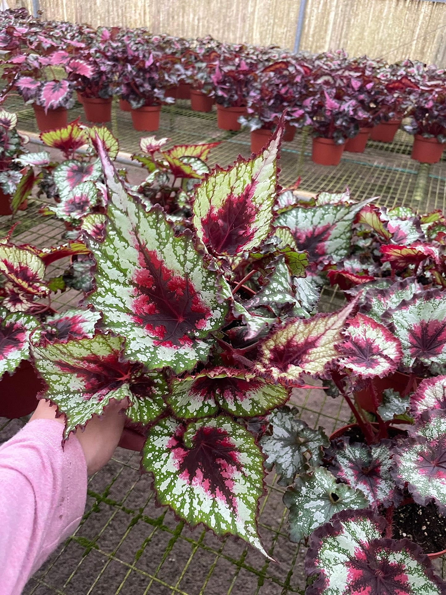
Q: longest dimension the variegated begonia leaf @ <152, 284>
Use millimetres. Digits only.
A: 200
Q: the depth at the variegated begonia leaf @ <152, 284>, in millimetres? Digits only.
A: 488
